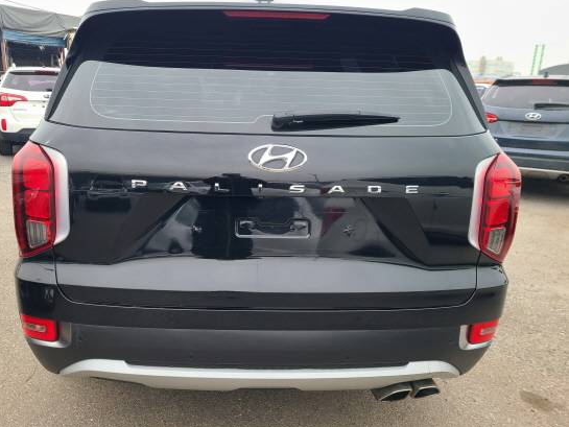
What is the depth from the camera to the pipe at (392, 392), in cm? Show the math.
Edges: (373, 396), (413, 389)
Actual size parallel to the image plane ≈ 14.7 cm
Size in pixels = √((413 − 373)² + (396 − 389)²) = 41 px
Focal length ≈ 490 px
Distance from the camera = focal length × actual size / size in pixels = 490 × 14.7 / 41 = 175.7 cm
